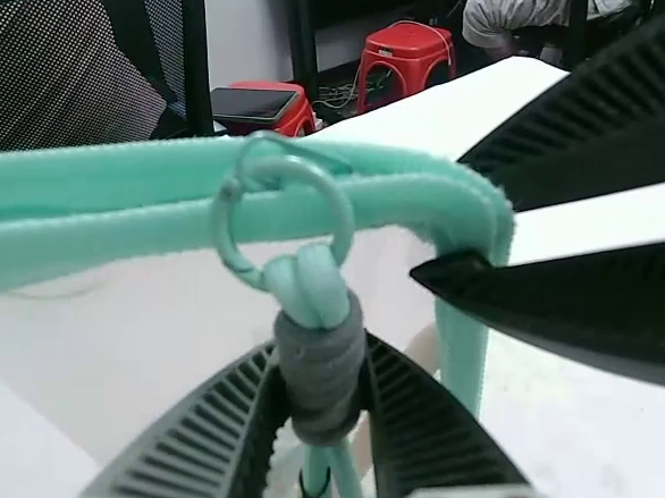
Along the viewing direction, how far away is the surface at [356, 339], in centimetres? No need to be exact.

Around 10 centimetres.

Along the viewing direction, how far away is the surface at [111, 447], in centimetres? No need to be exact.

Around 30 centimetres.

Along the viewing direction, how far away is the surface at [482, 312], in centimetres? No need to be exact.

Around 9 centimetres.

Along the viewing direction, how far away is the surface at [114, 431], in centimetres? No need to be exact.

Around 31 centimetres.

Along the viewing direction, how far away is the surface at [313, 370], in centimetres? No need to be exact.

Around 10 centimetres.

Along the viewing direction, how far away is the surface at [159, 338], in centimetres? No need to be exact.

Around 36 centimetres.

